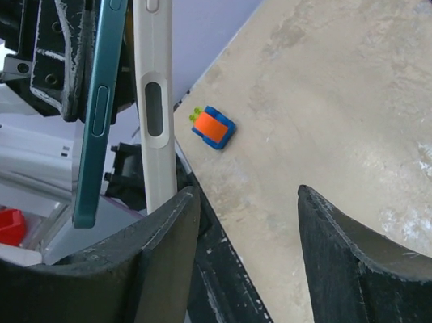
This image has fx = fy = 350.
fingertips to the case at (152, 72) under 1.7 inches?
no
